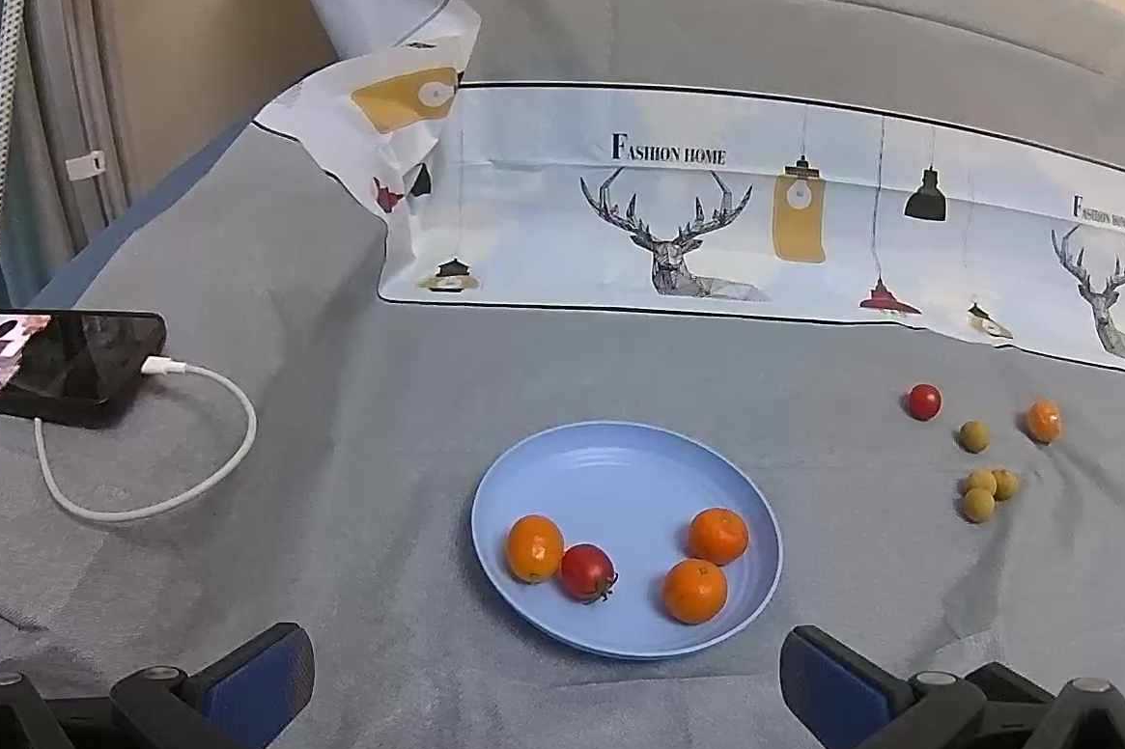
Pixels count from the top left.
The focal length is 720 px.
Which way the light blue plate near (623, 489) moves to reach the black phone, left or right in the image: left.
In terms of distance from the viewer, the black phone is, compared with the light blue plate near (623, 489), closer.
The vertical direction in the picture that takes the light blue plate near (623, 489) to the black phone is up.
